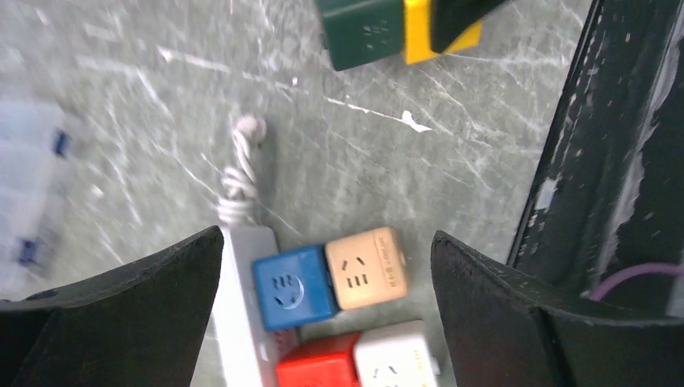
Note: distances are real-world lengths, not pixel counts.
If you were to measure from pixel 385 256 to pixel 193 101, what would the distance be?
278 mm

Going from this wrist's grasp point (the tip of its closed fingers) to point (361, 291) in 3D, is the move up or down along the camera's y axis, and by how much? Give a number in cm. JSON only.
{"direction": "down", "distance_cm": 5.8}

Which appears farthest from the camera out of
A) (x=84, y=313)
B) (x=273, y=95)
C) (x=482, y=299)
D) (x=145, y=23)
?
(x=145, y=23)

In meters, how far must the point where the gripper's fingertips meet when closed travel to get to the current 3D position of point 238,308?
0.154

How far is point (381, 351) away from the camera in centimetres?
26.7

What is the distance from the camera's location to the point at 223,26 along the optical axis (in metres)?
0.397

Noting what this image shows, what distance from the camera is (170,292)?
10.3 centimetres

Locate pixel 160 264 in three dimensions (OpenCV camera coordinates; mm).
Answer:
(-52, 20, 99)

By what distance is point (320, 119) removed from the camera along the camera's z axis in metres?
0.361

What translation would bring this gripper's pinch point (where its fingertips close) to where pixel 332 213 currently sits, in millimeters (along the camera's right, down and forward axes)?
(-2, 0, 196)

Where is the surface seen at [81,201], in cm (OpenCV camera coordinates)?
(-29.9, 0.7, 39.7)

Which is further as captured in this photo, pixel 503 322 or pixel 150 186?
pixel 150 186

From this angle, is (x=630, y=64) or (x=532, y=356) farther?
(x=630, y=64)

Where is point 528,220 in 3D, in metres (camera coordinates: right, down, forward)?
(0.170, 0.023, 0.314)

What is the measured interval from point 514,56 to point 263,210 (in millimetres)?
291

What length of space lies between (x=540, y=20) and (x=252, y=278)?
0.362m

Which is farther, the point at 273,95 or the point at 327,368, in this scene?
the point at 273,95

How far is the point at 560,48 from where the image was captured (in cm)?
32.9

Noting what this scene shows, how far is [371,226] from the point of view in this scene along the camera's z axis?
0.338m

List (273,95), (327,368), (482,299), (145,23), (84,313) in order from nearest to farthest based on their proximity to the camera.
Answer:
(84,313) < (482,299) < (327,368) < (273,95) < (145,23)

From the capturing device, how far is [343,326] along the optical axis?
1.080 feet

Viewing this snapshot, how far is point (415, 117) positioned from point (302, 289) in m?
0.197

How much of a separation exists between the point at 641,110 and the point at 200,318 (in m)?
0.387

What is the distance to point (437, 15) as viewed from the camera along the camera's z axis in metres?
0.236

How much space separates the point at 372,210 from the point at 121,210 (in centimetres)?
28.1

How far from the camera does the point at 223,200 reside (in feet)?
1.009

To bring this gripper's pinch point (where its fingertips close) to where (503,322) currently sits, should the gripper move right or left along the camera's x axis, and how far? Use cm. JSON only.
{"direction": "right", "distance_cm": 4.4}
